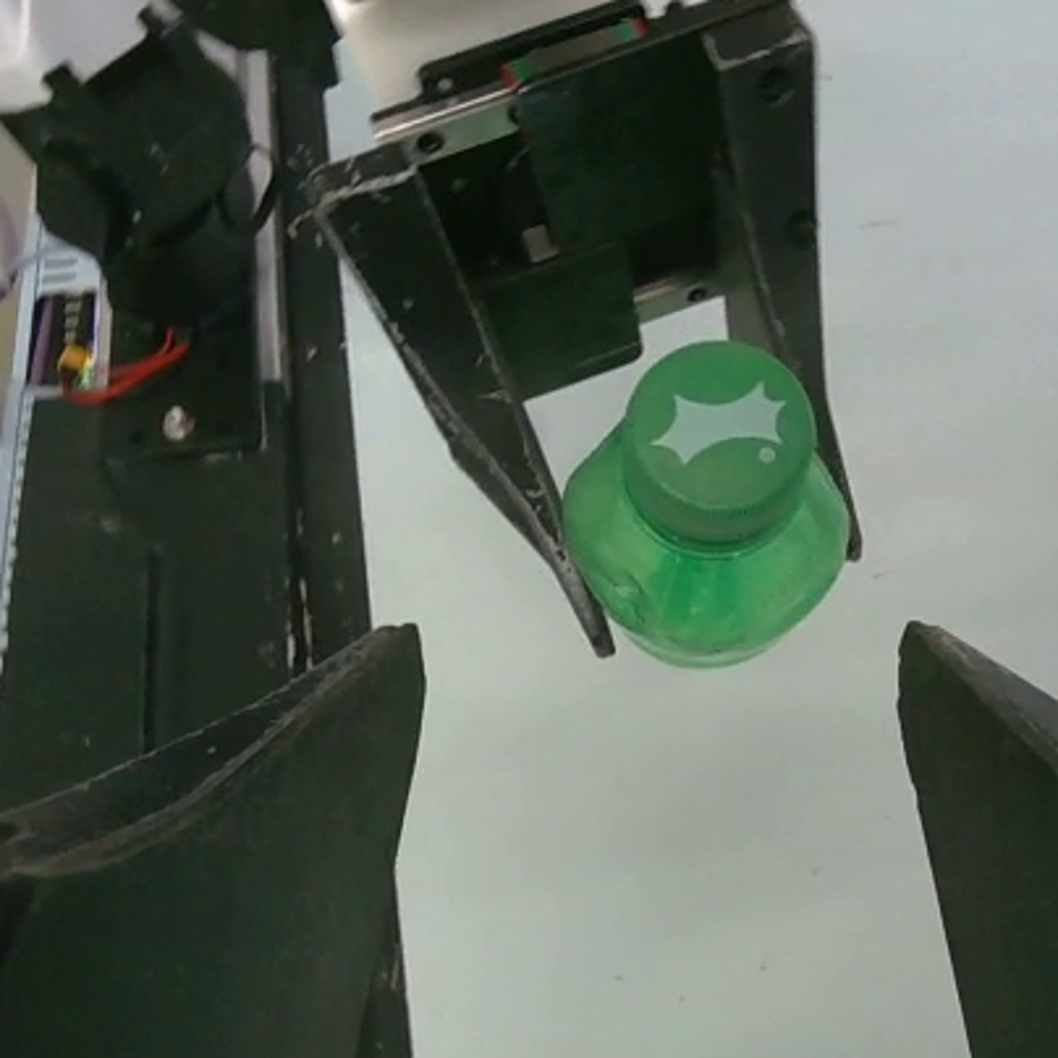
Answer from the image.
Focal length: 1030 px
**Across, is the green cap bigger than 1 cm? Answer yes or no.**
yes

